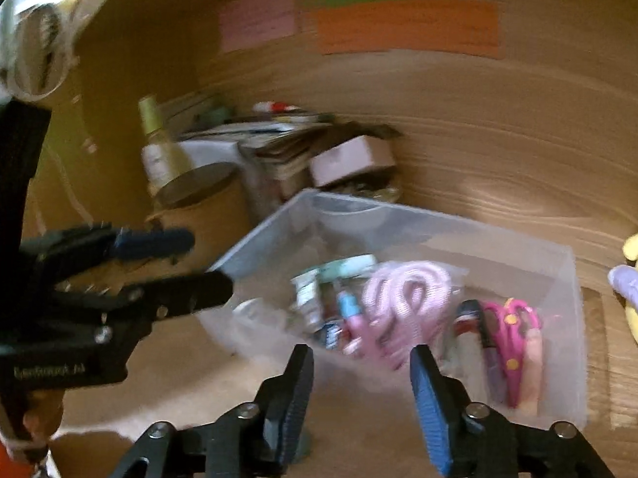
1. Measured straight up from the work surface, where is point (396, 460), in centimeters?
0.0
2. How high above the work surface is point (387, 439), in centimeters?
0.0
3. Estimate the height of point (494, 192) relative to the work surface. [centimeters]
5.8
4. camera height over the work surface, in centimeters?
20.4
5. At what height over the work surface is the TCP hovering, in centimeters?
9.0
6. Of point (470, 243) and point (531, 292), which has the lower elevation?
point (531, 292)
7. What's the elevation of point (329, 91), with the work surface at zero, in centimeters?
16.3
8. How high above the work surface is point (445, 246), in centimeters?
4.5
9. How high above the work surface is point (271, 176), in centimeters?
8.8
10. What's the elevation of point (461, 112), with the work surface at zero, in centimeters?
14.4
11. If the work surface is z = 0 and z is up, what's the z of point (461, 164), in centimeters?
8.3
